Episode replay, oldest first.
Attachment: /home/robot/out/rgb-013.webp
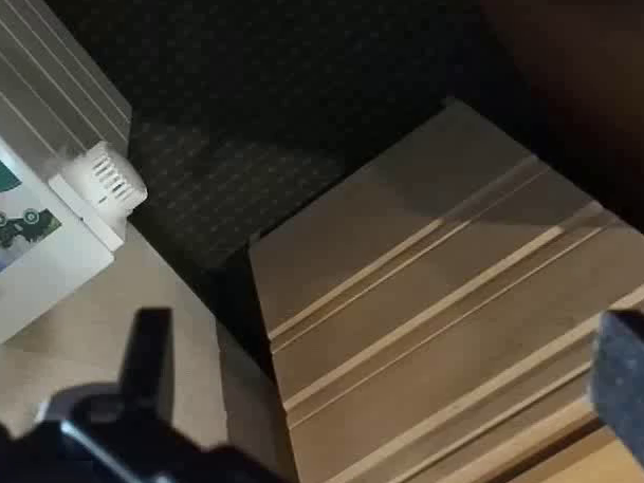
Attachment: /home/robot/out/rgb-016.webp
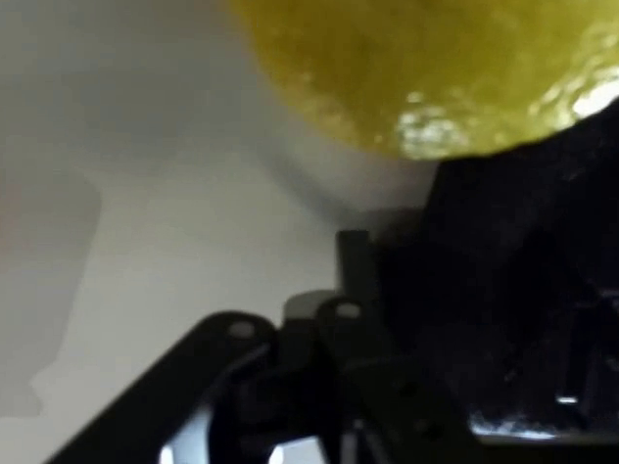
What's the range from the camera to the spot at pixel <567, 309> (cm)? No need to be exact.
14 centimetres
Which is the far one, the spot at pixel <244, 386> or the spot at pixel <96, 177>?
the spot at pixel <96, 177>
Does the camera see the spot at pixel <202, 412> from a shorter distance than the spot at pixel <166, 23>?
yes
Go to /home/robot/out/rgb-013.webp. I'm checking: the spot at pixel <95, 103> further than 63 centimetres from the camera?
yes
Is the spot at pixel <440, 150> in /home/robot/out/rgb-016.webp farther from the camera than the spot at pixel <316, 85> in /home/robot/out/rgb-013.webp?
no
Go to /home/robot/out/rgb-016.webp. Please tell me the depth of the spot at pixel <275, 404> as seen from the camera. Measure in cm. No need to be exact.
12 centimetres
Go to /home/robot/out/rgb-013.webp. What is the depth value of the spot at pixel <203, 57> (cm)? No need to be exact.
117 centimetres
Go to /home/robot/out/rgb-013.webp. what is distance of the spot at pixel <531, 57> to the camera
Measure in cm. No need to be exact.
113 centimetres
